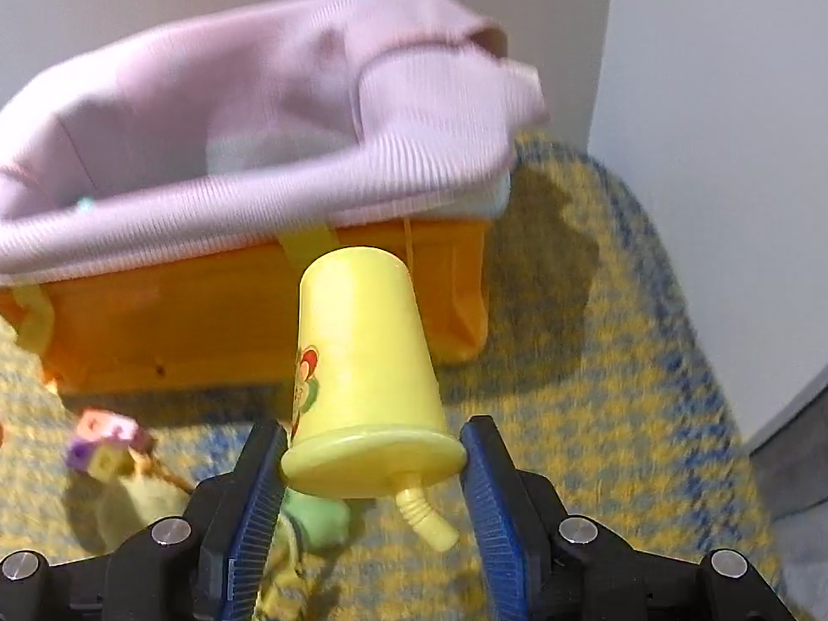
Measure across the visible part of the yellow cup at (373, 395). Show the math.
Physical span ~ 3.3 cm
Endpoints: (294, 387), (441, 403)
Span in the image = sqrt((441 - 294)**2 + (403 - 387)**2) = 148 px
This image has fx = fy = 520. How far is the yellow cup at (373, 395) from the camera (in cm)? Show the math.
Distance from the camera = focal length * physical span / span in the image = 520 * 3.3 / 148 = 11.6 cm
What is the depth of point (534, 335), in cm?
29.0
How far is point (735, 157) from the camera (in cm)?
23.1
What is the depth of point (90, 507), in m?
0.253
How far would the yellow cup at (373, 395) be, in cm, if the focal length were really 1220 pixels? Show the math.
Distance from the camera = focal length * physical span / span in the image = 1220 * 3.3 / 148 = 27.2 cm
